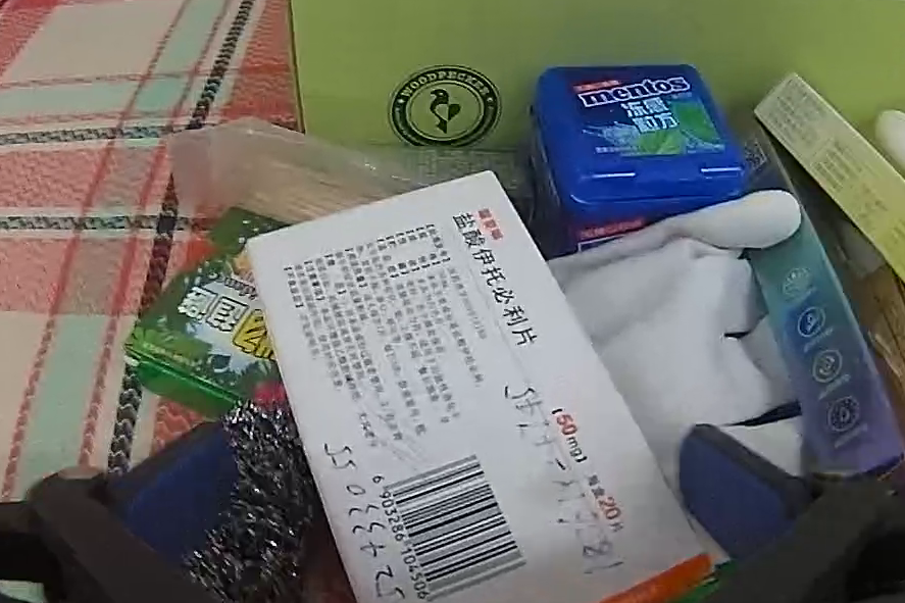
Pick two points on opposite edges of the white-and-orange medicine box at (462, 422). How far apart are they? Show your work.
Physical span ≈ 6.4 cm
Opposite edges: (313, 473), (608, 374)
Apparent span = √((608 - 313)² + (473 - 374)²) = 311 px
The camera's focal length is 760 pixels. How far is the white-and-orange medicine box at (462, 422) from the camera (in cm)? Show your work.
Depth = focal length × physical span / apparent span = 760 × 6.4 / 311 = 15.6 cm
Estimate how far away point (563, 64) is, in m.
0.227
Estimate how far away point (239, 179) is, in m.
0.208
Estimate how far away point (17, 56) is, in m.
0.315
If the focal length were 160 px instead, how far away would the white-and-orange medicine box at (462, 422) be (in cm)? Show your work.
Depth = focal length × physical span / apparent span = 160 × 6.4 / 311 = 3.3 cm
